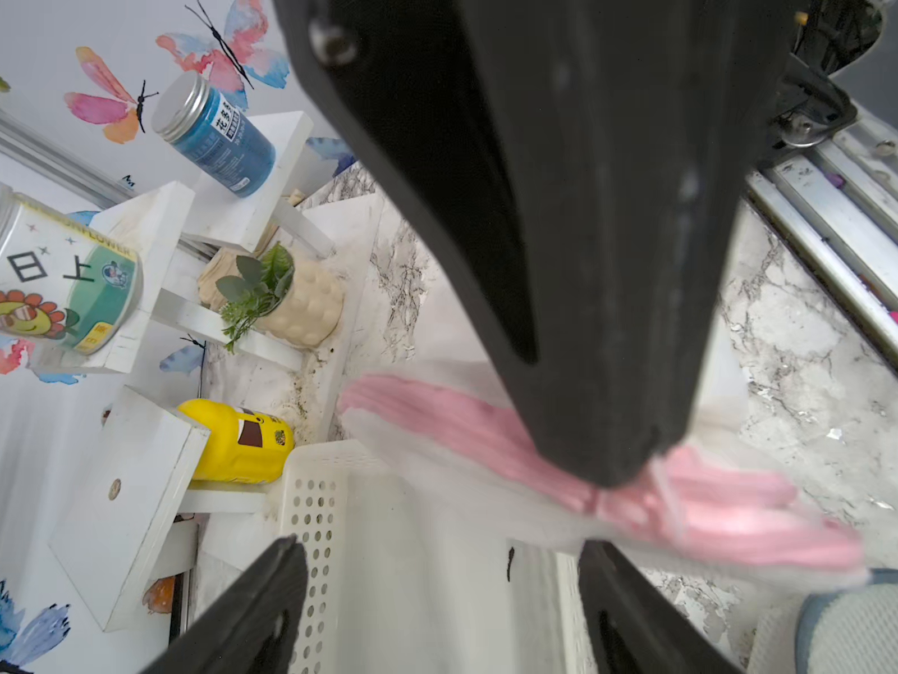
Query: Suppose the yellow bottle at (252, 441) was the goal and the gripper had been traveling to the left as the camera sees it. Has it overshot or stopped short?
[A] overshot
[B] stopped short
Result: B
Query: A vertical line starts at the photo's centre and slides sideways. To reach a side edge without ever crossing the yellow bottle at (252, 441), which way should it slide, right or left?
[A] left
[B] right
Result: B
